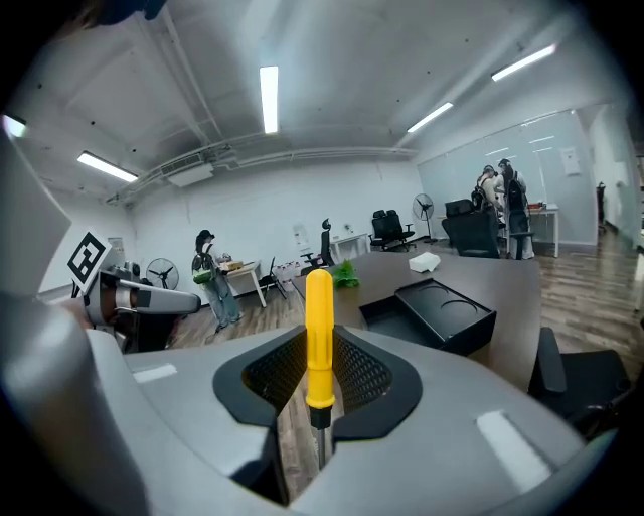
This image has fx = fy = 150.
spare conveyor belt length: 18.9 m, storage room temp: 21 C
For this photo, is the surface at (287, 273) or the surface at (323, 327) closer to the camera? The surface at (323, 327)
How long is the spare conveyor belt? 18.9 m
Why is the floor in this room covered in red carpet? It isn't red carpet; the floor has a brownish-grey wood-plank look.
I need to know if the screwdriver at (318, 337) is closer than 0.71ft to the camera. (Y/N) Y
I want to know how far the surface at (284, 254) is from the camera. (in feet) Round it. 11ft
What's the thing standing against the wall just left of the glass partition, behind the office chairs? It's a round fan on a stand.
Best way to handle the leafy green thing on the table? Gently, without crushing the leaves.
